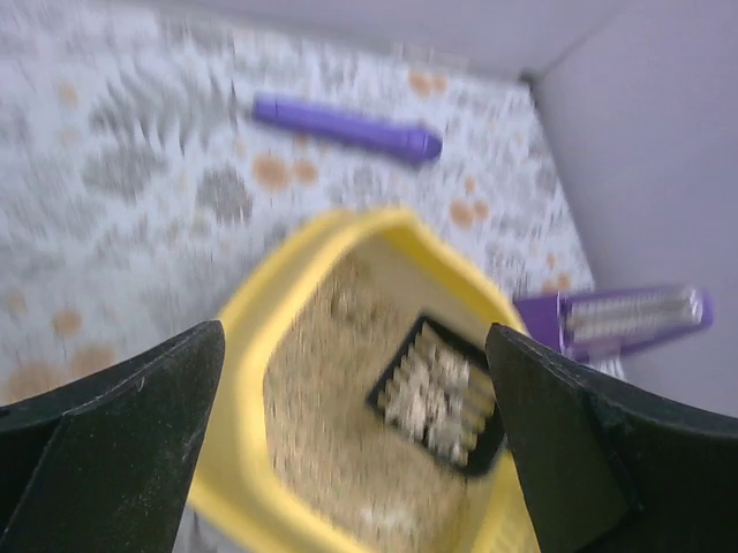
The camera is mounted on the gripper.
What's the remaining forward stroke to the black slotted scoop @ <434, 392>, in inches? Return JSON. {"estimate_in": 3.3}
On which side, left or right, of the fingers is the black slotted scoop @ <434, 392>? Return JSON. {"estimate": "right"}
